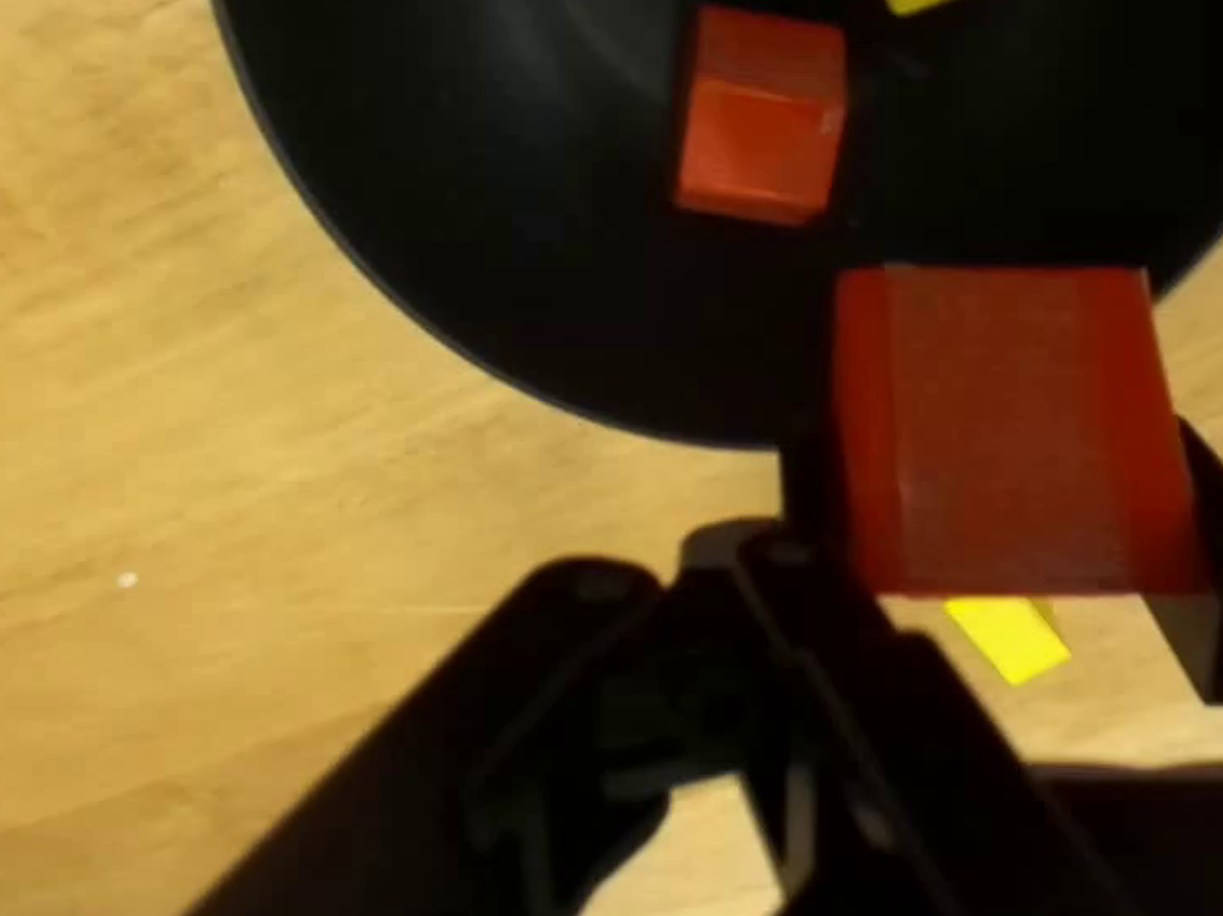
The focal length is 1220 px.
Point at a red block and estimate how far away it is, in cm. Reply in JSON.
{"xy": [1018, 482], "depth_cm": 14.0}
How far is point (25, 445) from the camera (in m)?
0.292
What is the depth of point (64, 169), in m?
0.256
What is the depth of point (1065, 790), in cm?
9.3
